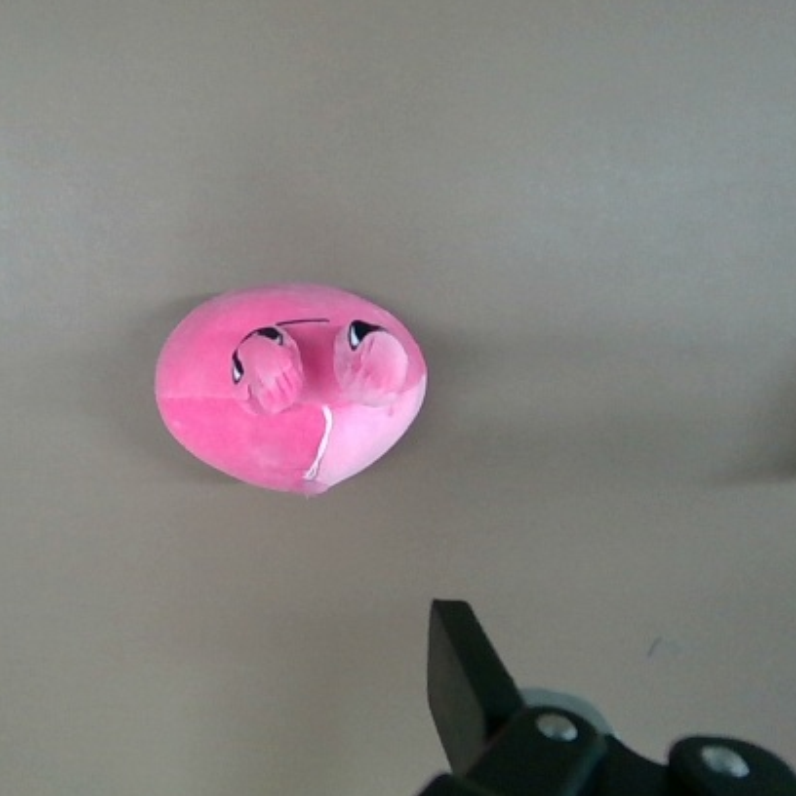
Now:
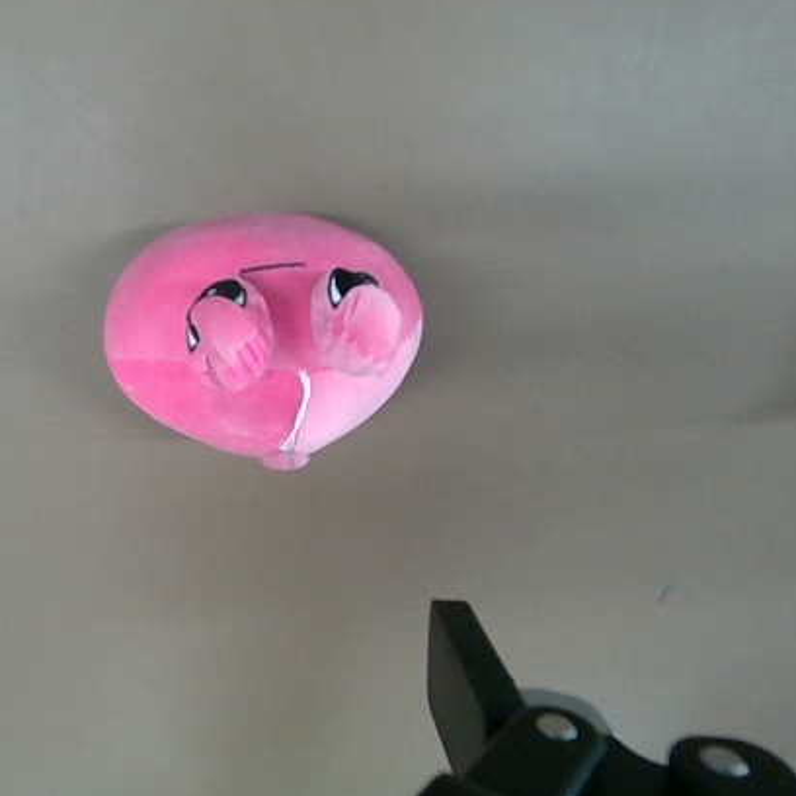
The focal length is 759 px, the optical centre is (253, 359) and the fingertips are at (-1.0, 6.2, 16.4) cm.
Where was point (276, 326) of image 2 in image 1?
[305, 366]
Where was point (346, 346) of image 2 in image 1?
[362, 380]
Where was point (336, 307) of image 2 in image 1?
[355, 349]
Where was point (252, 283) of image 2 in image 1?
[286, 331]
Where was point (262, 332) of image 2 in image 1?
[295, 366]
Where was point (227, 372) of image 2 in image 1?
[266, 396]
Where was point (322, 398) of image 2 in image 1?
[342, 431]
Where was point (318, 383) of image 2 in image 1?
[339, 416]
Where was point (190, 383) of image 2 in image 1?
[231, 416]
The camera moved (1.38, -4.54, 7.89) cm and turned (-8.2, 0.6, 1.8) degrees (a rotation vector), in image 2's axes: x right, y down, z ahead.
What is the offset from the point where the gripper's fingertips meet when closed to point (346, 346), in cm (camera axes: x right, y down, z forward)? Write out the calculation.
Match in image 1: (362, 380)
Lens distortion: small
With the camera's turn undone = (362, 380) rotated by (8.2, -0.6, -1.8) degrees = (353, 268)
Disparity in y = 268 - 346 = -78 px
Pixels from centre = 268 - 359 = -91 px
Depth = (focal length * move down - pixels from centre * move ahead) / disparity = (759 * (-4.54) - (-91) * 7.89) / (-78) = (-3445.86 - (-717.99)) / (-78) = -2727.87 / (-78) = 35.0 cm
Right of the camera = (x - centre x) * depth / focal length = (346 - 253) * 35.0 / 759 = 4.3 cm
Down from the camera = (y - centre y) * depth / focal length = (346 - 359) * 35.0 / 759 = -0.6 cm
From the fingertips = (right, down, depth) - fingertips = (4.3, -0.6, 35.0) - (-1.0, 6.2, 16.4) = (5.3, -6.8, 18.6) cm
If I closed now, would that point be between the fingertips? no
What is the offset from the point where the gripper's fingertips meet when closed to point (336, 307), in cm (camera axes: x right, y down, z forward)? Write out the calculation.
Match in image 1: (355, 349)
Lens distortion: small
With the camera's turn undone = (355, 349) rotated by (8.2, -0.6, -1.8) degrees = (346, 236)
Disparity in y = 236 - 307 = -71 px
Pixels from centre = 236 - 359 = -123 px
Depth = (focal length * move down - pixels from centre * move ahead) / disparity = (759 * (-4.54) - (-123) * 7.89) / (-71) = (-3445.86 - (-970.47)) / (-71) = -2475.39 / (-71) = 34.9 cm
Right of the camera = (x - centre x) * depth / focal length = (336 - 253) * 34.9 / 759 = 3.8 cm
Down from the camera = (y - centre y) * depth / focal length = (307 - 359) * 34.9 / 759 = -2.4 cm
From the fingertips = (right, down, depth) - fingertips = (3.8, -2.4, 34.9) - (-1.0, 6.2, 16.4) = (4.8, -8.6, 18.5) cm
If I closed now, would that point be between the fingertips? no
